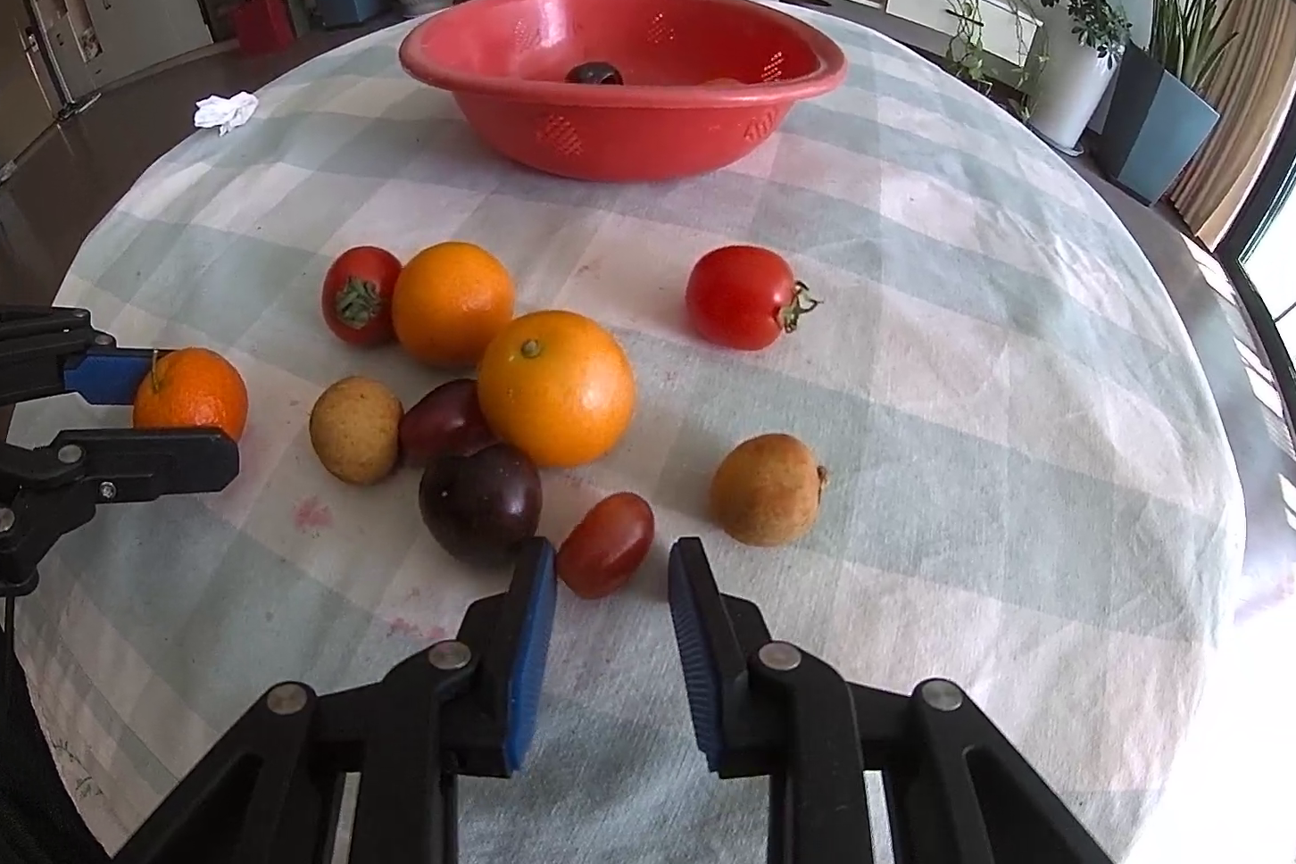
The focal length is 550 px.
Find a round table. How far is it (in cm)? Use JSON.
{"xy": [1007, 332], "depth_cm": 17.0}
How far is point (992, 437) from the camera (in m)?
0.146
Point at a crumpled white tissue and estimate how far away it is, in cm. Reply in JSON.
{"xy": [228, 109], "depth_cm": 26.6}
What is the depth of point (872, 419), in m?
0.151
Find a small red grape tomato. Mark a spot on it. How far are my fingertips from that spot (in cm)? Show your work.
Where the fingertips would meet: pixel (613, 565), depth ≈ 12.9 cm
Small red grape tomato: pixel (607, 544), depth ≈ 11.7 cm
Ahead = object depth - fingertip depth = 11.7 - 12.9 = -1.2 cm
Right of the fingertips ≈ -0.1 cm
Down from the fingertips ≈ -0.8 cm
Distance = √(ahead² + right² + down²) = √((-1.2)² + (-0.1)² + (-0.8)²) = 1.4 cm
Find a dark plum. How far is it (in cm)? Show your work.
Location: (480, 502)
Edge pixels: (424, 521), (542, 496)
Size in the image = √((542 - 424)² + (521 - 496)²) = 121 px
Actual size ≈ 2.8 cm
Depth = focal length · actual size / size in the image = 550 · 2.8 / 121 = 12.7 cm
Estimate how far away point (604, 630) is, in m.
0.121
